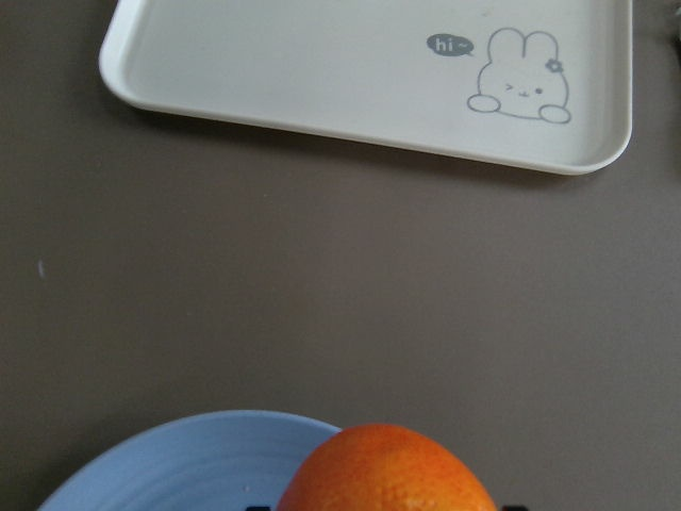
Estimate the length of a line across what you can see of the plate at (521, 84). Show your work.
Physical size ≈ 30.2 cm
Edges: (109, 87), (631, 87)
Size in the image = 631 - 109 = 522 px
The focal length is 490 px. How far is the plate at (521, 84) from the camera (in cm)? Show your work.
Depth = focal length * physical size / size in the image = 490 * 30.2 / 522 = 28.3 cm
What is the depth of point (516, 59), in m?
0.298
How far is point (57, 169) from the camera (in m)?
0.283
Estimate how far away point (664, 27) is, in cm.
30.6
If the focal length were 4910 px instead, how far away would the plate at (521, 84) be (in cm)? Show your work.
Depth = focal length * physical size / size in the image = 4910 * 30.2 / 522 = 284.1 cm
